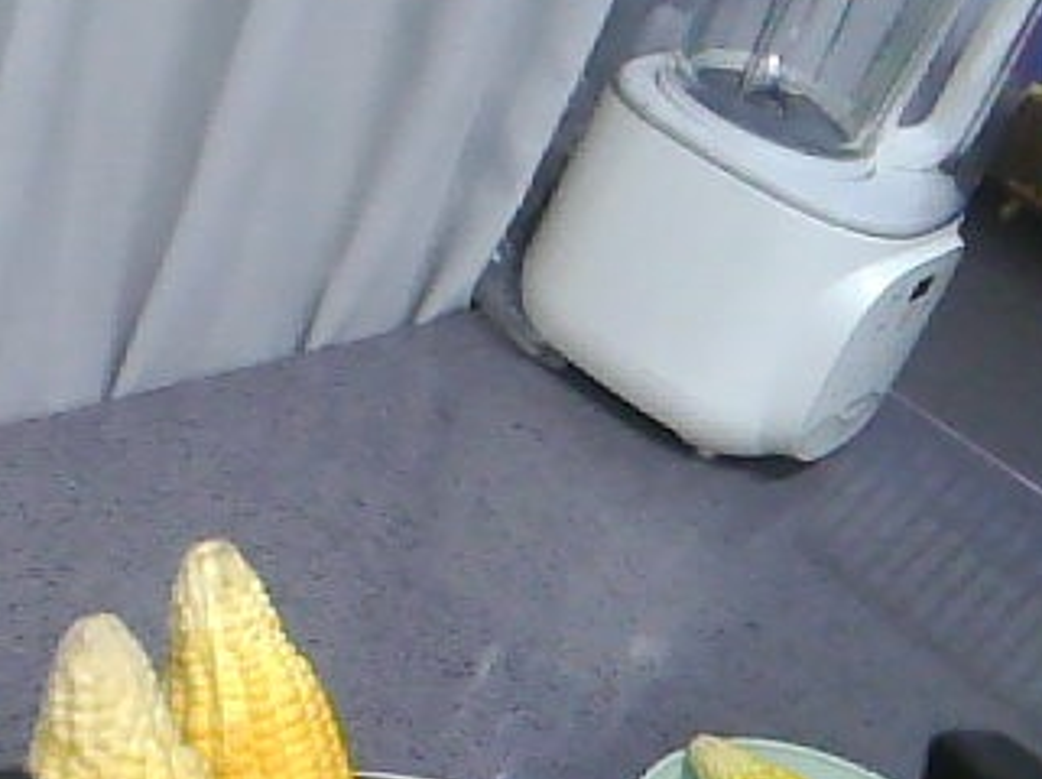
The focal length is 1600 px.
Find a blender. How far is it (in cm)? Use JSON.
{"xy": [744, 254], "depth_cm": 82.4}
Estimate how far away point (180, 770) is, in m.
0.306
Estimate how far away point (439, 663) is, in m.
0.676
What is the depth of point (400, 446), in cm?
80.3
